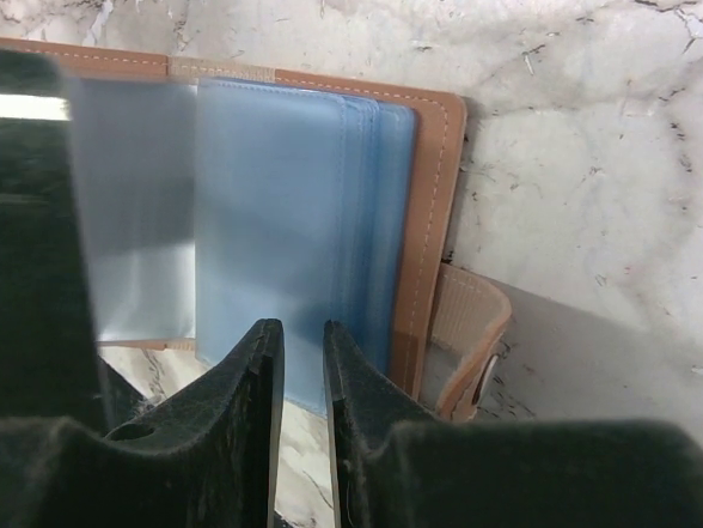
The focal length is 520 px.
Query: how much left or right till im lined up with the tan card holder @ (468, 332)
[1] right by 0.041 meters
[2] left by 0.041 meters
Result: [1] right by 0.041 meters
